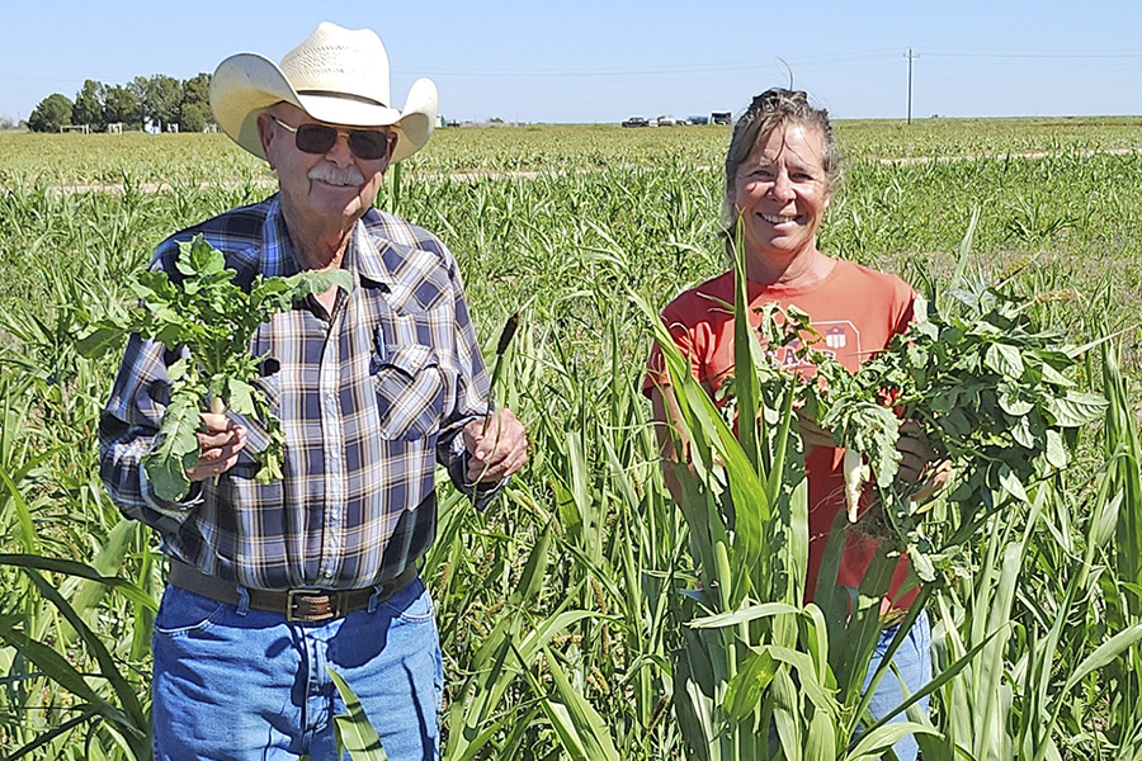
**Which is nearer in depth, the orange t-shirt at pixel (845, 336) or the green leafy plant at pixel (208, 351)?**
the green leafy plant

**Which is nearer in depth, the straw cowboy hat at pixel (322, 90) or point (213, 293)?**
point (213, 293)

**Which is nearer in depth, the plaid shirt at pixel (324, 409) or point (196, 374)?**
point (196, 374)

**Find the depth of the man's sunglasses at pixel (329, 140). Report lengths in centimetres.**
266.9 centimetres

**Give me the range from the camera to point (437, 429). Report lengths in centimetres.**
278.0 centimetres

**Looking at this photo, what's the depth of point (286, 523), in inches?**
103.7 inches

